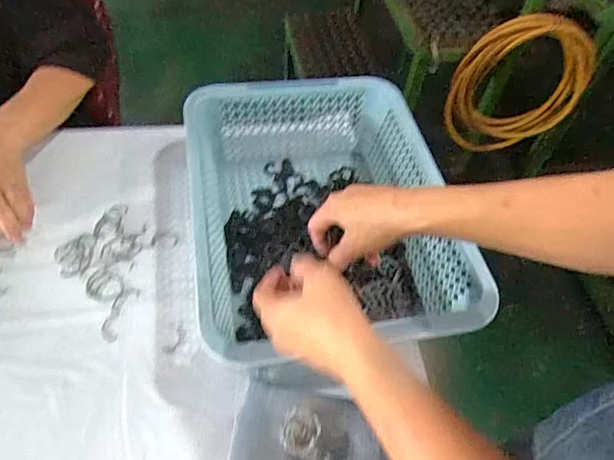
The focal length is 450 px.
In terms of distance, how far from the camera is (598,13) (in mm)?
1180

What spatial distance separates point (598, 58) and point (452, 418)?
4.452 feet

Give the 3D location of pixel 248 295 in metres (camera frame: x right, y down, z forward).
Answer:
(-0.072, 0.080, 0.556)

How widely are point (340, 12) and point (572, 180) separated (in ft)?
3.83

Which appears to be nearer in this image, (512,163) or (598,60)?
(598,60)

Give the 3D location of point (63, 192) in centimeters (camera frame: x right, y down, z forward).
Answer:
(-33.8, -5.2, 62.8)

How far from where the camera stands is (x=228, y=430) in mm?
465

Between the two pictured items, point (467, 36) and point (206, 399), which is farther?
point (467, 36)

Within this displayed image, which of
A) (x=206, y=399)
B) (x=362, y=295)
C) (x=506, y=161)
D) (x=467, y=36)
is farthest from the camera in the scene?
(x=506, y=161)

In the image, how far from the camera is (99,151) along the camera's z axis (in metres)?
0.68

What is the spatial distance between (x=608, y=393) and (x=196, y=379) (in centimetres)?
40.4

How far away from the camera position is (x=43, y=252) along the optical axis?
572 millimetres

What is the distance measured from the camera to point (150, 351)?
1.654 ft

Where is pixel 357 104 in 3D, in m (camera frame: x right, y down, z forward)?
(0.073, -0.184, 0.660)

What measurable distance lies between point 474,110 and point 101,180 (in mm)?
1042

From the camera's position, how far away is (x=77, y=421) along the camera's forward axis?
45.6 cm

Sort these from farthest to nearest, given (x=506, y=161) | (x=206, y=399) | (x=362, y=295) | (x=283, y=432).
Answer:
(x=506, y=161), (x=362, y=295), (x=206, y=399), (x=283, y=432)

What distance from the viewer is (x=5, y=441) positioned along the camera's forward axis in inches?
17.30

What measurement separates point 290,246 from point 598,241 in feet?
1.17

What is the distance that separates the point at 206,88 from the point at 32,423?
0.43m

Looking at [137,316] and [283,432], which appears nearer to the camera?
[283,432]

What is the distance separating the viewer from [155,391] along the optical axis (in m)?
0.48

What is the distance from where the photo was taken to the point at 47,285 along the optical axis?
54.2 cm
